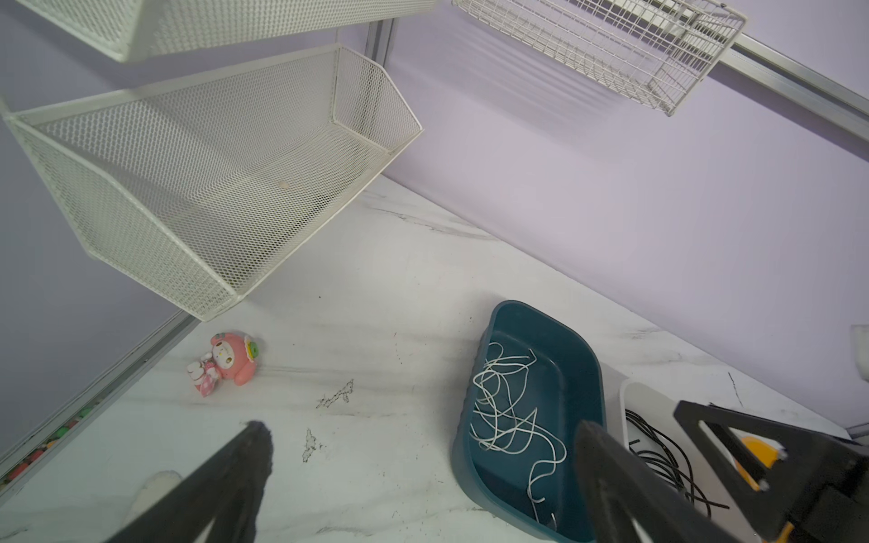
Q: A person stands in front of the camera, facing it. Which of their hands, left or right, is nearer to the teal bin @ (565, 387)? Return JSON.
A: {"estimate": "left"}
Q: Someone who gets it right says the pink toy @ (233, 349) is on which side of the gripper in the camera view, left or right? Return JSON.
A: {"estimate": "left"}
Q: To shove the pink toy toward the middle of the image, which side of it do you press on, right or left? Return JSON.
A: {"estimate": "left"}
